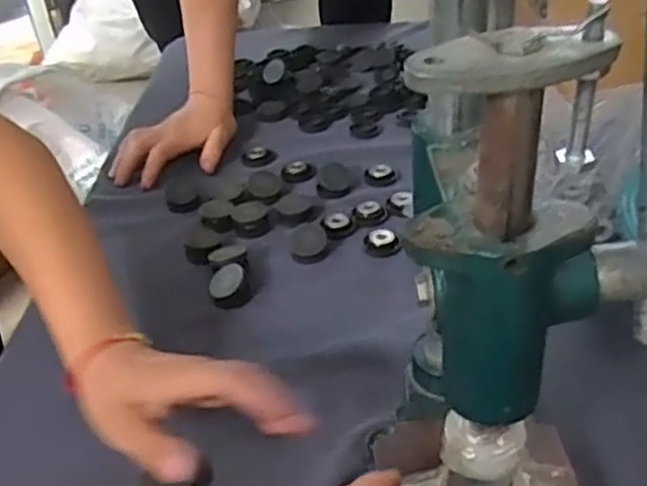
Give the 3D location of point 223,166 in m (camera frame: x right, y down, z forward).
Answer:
(-0.108, -0.082, 0.802)

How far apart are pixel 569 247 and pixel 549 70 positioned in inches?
3.14

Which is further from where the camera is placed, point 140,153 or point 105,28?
point 105,28

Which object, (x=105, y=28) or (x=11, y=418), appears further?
(x=105, y=28)

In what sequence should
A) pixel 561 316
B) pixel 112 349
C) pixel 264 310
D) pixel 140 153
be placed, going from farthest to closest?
pixel 140 153 → pixel 264 310 → pixel 112 349 → pixel 561 316

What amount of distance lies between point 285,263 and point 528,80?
1.395 feet

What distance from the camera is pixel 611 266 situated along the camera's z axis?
0.333 m

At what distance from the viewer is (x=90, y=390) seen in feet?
1.500

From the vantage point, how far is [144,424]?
1.405ft

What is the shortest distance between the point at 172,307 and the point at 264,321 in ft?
0.271

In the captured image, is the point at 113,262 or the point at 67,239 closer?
the point at 67,239

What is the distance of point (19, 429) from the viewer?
0.526 meters

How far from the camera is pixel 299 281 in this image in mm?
639

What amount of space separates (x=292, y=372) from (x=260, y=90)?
504 mm

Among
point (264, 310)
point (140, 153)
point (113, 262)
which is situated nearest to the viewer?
point (264, 310)

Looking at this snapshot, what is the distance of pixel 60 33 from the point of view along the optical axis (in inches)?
102.29

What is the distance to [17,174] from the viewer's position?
0.534 meters

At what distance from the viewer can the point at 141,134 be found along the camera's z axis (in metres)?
0.820

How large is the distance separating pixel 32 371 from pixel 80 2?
2.363 meters

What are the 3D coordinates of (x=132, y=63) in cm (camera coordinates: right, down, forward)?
(-61.9, -58.1, 240.5)

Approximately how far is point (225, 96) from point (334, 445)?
472 millimetres

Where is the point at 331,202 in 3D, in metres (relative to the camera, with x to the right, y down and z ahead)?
(0.008, -0.039, 0.726)

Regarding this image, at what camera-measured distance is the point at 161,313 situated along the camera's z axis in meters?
0.618
